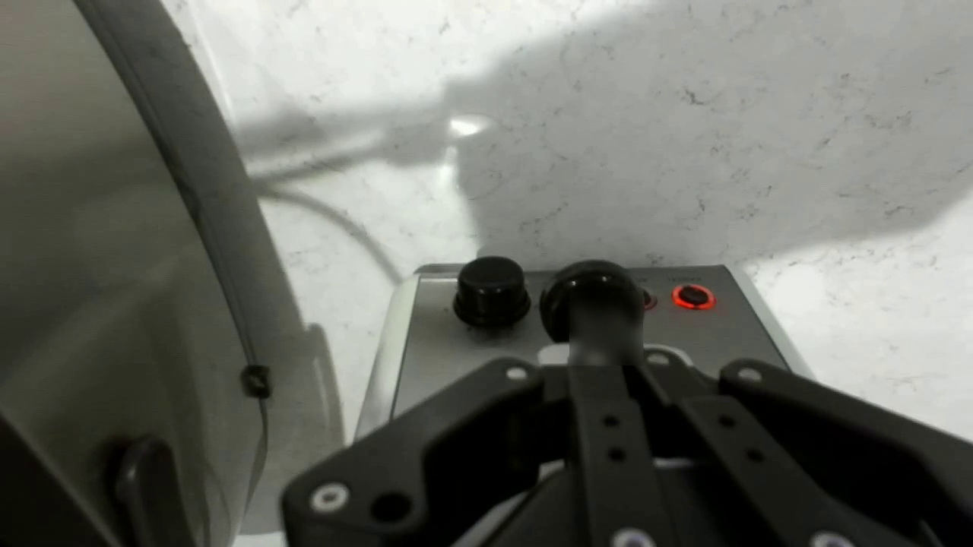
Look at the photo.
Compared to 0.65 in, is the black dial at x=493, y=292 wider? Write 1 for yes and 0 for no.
1
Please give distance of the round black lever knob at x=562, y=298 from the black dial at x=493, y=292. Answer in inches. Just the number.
1.4
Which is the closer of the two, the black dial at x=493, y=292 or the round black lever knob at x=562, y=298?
round black lever knob
